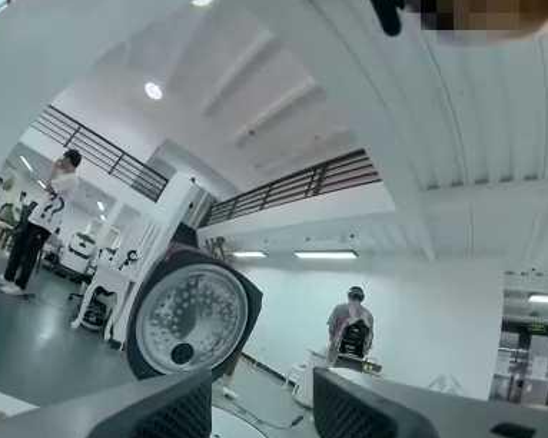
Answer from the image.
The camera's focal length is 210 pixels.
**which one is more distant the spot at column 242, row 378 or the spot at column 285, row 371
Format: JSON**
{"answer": "spot at column 285, row 371"}

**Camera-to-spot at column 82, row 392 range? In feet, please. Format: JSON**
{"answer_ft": 2.5}

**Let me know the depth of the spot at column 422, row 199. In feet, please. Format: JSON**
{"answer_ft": 6.6}

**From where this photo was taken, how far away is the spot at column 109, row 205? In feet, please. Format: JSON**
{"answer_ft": 17.6}

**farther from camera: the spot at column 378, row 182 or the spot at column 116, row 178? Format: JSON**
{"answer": "spot at column 116, row 178"}

